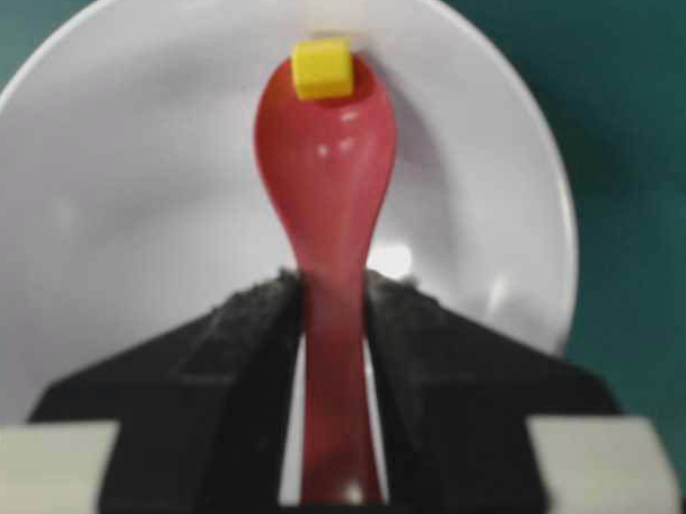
Q1. How far away does the spot at pixel <324, 69> sit from the point where this was shot? Roughly is fine.
A1. About 19 cm.

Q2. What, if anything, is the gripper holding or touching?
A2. The gripper is holding a red spoon by its handle.

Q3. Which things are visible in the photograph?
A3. The photograph shows a red spoon, a small yellow block, a round white dish, a dark green surface, and the black gripper fingers with pale parts.

Q4. Tell me if the spoon at pixel <328, 175> is beyond 40 cm from the camera.
A4. No.

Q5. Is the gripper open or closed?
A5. The gripper is closed around an object, with its fingers slightly apart.

